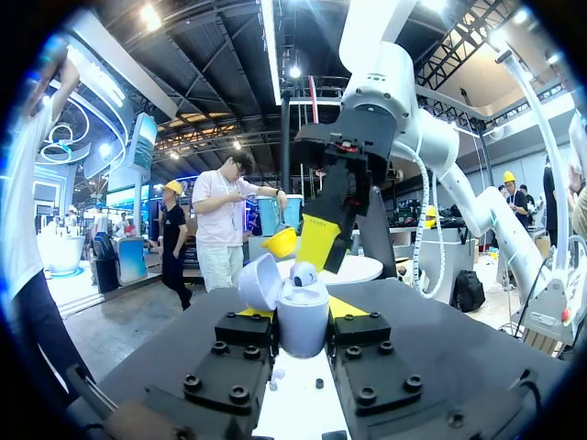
The point at 222,86 is at a depth of 3.39 metres.
The straight-line distance between the point at 200,325 and the point at 176,336 is 0.07 metres.
Measured from the camera, the point at 271,68 is 2.19 metres away.
From the lens, the point at 200,325 is about 0.34 metres away.
The Euclidean distance from the point at 227,83 to the point at 153,202 measures 4.10 metres.
The distance from the camera to the point at 153,202 exceeds that to the point at 227,83 by 1.39 metres.
Of the point at 176,336 and the point at 357,196, the one farther from the camera is the point at 176,336.
The distance of the point at 271,68 from the point at 222,86 is about 2.05 metres.
